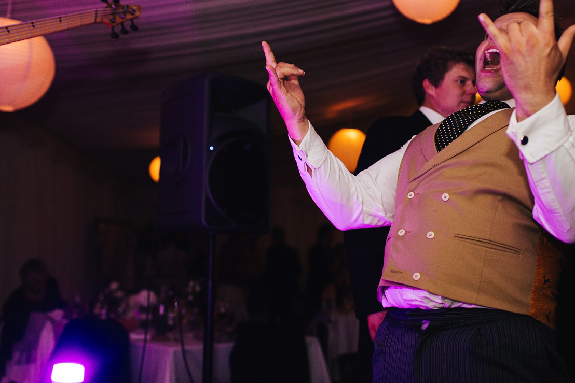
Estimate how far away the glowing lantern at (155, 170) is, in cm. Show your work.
Opposite edges: (158, 155), (155, 182)
True size ≈ 30.0 cm
Size in pixels = sqrt((158 - 155)^2 + (182 - 155)^2) = 27 px
Focal length ≈ 590 px
Depth = focal length * true size / size in pixels = 590 * 30.0 / 27 = 655.6 cm
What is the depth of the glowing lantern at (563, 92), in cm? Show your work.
Opposite edges: (559, 80), (569, 101)
True size ≈ 19.4 cm
Size in pixels = sqrt((569 - 559)^2 + (101 - 80)^2) = 23 px
Depth = focal length * true size / size in pixels = 590 * 19.4 / 23 = 497.7 cm
